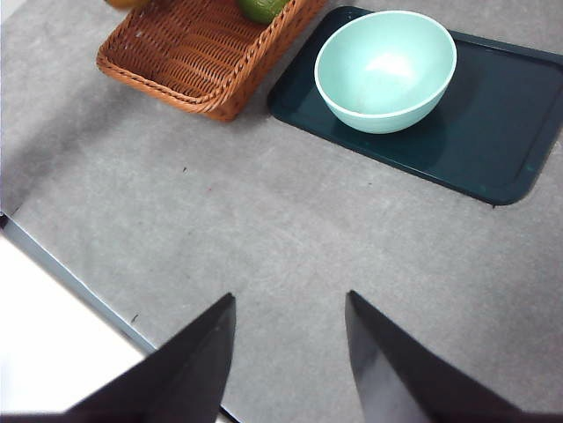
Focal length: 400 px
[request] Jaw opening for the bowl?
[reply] 12.0cm
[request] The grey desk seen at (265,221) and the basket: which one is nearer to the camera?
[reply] The grey desk
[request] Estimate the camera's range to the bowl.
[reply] 40.1cm
